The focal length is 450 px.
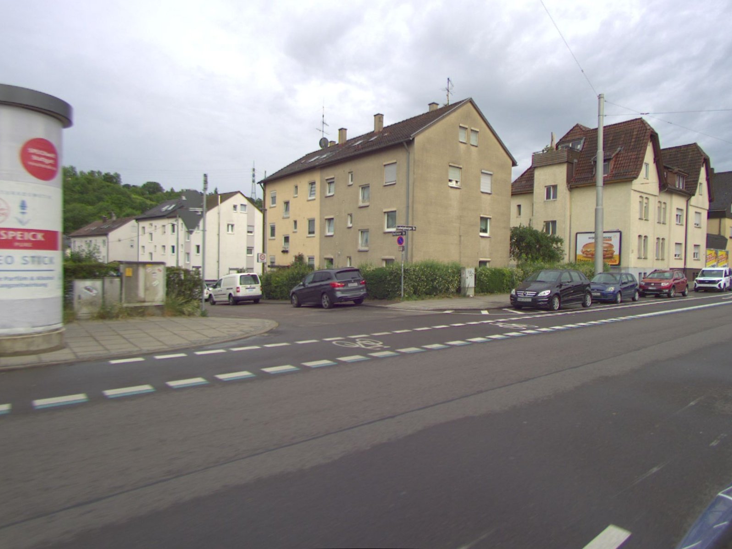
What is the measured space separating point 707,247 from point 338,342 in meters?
51.4

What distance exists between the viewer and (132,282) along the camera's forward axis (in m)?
12.1

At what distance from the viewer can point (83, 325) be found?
10394 mm

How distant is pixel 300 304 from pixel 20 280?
13794mm

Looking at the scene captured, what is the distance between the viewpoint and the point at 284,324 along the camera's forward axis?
12.8 metres

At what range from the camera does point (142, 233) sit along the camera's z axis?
67227 millimetres

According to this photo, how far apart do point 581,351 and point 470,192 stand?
2032cm

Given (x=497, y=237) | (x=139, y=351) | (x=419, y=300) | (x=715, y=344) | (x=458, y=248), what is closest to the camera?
(x=139, y=351)

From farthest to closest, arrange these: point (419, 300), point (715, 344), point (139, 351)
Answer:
point (419, 300)
point (715, 344)
point (139, 351)

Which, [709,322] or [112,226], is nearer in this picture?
[709,322]

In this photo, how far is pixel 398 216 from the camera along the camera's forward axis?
25.9m

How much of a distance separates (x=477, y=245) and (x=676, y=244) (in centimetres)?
2566

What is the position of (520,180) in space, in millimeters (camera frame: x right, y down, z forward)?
(15292, -8945, 44615)

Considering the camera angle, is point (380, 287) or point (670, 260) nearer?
point (380, 287)

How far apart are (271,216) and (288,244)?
4.00 meters

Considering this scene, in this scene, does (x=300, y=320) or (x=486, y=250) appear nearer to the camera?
(x=300, y=320)

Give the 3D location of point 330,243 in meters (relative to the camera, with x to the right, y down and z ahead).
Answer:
(-2.51, -2.11, 31.73)

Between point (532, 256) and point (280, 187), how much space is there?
67.5 ft

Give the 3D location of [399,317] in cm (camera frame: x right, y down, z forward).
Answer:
(106, 129, 1426)

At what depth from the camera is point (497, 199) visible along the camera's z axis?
96.3 feet

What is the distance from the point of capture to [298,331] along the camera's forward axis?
444 inches

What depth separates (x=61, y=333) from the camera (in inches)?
370

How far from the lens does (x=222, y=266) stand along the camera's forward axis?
56954 millimetres
